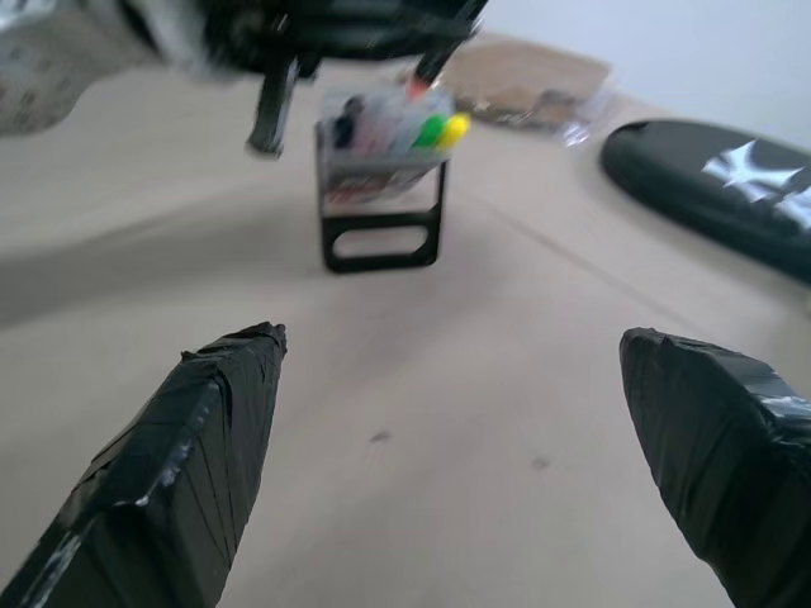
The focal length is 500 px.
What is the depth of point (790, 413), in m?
0.06
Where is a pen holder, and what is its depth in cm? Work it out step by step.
Location: (361, 189)
Opposite edges: (318, 197), (444, 197)
Apparent span = 444 - 318 = 126 px
True span ~ 7.3 cm
Distance from the camera = focal length * true span / apparent span = 500 * 7.3 / 126 = 29.0 cm
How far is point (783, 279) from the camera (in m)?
0.34
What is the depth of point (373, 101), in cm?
24.8
